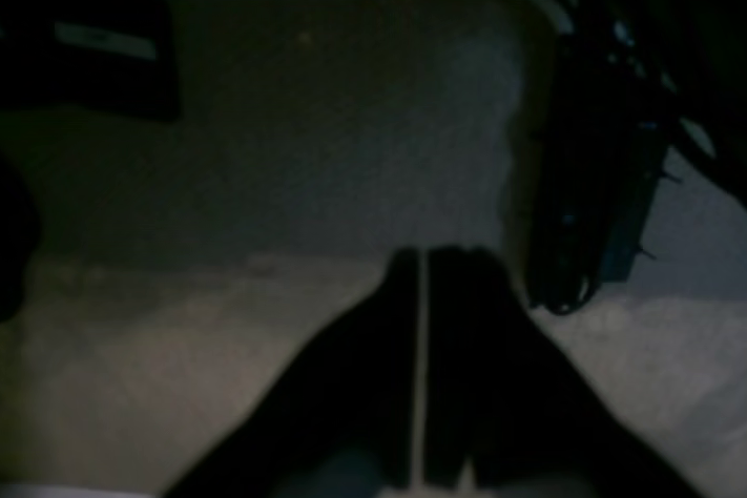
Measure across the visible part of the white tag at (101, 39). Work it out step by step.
Physical size: about 9.8 cm
Opposite edges: (54, 31), (156, 50)
Apparent size = sqrt((156 - 54)^2 + (50 - 31)^2) = 104 px
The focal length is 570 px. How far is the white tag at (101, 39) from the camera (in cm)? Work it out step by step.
Depth = focal length * physical size / apparent size = 570 * 9.8 / 104 = 53.7 cm
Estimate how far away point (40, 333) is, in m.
0.820
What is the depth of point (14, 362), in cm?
86.3
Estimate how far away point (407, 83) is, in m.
0.567
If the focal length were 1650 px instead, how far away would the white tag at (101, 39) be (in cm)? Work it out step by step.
Depth = focal length * physical size / apparent size = 1650 * 9.8 / 104 = 155.5 cm
